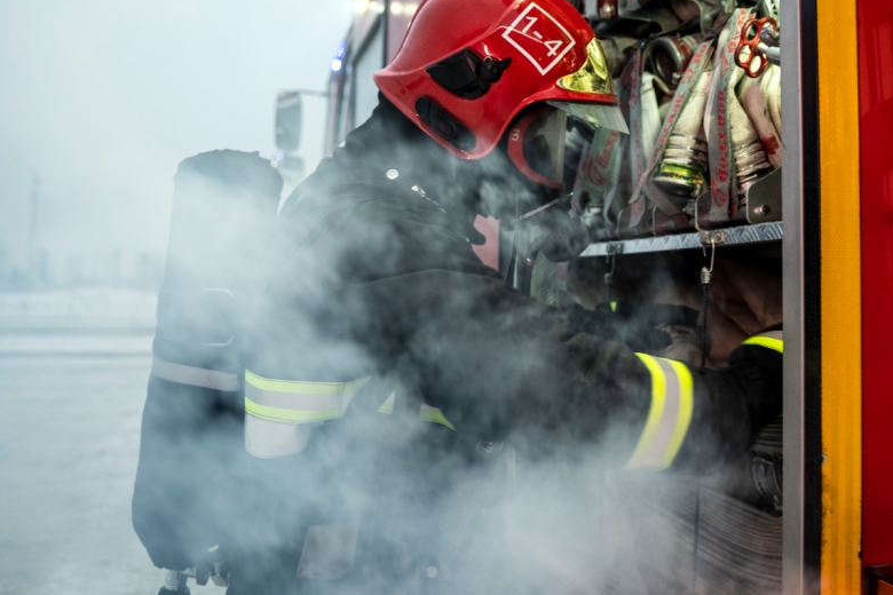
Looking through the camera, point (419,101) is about 1.158 meters away.
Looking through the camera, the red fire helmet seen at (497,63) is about 1.152 meters away.
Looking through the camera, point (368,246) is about 0.918 meters away.
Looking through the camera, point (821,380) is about 0.766 meters away.
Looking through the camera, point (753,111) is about 1.151 meters away.
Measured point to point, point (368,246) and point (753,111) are 0.518 meters apart.
